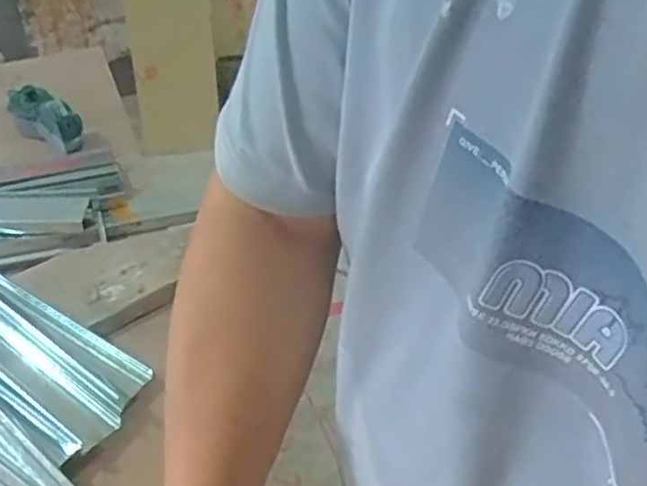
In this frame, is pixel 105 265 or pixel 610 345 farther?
pixel 105 265

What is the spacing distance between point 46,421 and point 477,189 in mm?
446

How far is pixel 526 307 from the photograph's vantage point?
25.1 cm

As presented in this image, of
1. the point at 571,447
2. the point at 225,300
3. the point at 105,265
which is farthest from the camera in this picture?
the point at 105,265

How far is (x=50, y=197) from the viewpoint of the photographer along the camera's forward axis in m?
0.819

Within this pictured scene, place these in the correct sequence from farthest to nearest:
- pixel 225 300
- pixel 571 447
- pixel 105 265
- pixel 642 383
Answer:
pixel 105 265 → pixel 225 300 → pixel 571 447 → pixel 642 383

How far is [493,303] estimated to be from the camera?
251 mm

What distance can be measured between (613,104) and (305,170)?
168mm

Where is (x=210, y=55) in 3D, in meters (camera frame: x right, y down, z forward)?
(-0.405, -0.631, 2.533)

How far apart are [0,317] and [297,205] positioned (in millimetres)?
442

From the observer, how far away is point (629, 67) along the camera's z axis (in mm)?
209

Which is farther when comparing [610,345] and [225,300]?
[225,300]

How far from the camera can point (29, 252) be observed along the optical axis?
0.767 m

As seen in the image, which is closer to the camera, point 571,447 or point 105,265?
point 571,447

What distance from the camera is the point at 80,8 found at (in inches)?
93.32

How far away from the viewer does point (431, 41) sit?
24.6 centimetres

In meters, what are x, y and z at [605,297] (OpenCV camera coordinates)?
(0.087, 0.019, 0.238)

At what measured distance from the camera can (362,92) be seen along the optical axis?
301 mm

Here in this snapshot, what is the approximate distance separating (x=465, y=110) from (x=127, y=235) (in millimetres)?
642

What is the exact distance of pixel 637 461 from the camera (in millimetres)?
230

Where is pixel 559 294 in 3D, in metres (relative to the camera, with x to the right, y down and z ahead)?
(0.076, 0.019, 0.246)

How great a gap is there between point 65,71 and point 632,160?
1.079m

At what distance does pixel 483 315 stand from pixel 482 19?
0.094 meters
